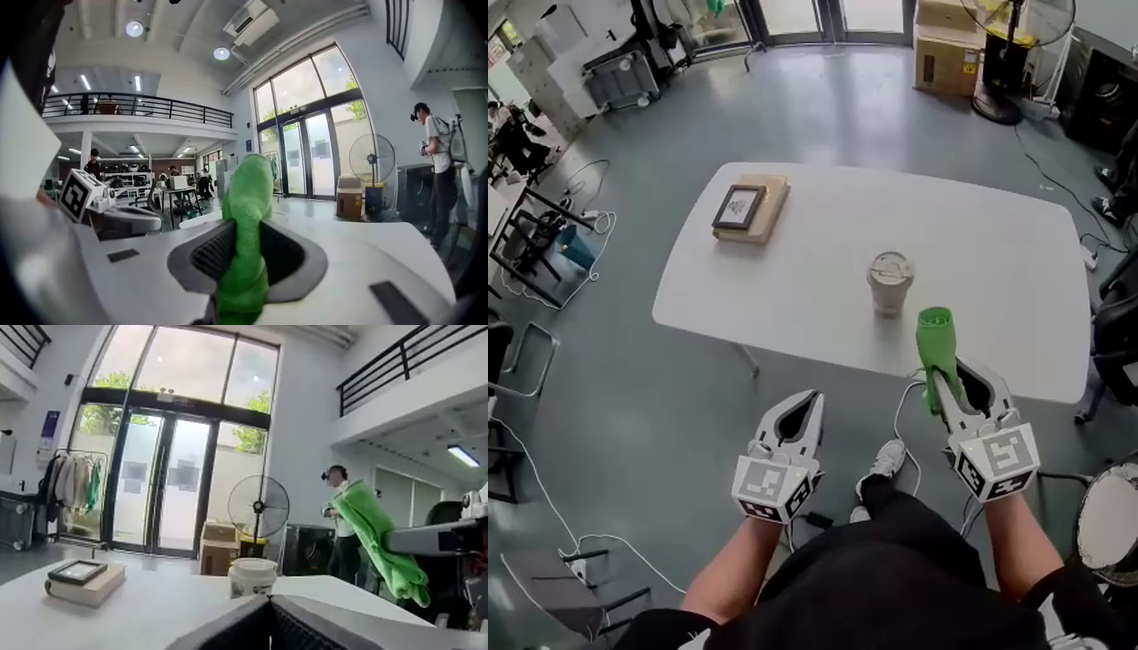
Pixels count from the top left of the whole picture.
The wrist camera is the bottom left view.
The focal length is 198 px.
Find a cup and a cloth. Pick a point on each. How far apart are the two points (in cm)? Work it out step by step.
Cup: at (253, 576), depth: about 32.3 cm
Cloth: at (379, 542), depth: about 20.2 cm
Difference across the image: about 17.2 cm
Depth difference = 32.3 - 20.2 = 12.1 cm
Straight-line distance = sqrt(difference across the image^2 + depth difference^2) = sqrt(17.2^2 + 12.1^2) = 21.0 cm
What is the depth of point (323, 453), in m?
3.606
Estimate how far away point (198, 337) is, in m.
3.194
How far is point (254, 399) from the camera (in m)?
3.490
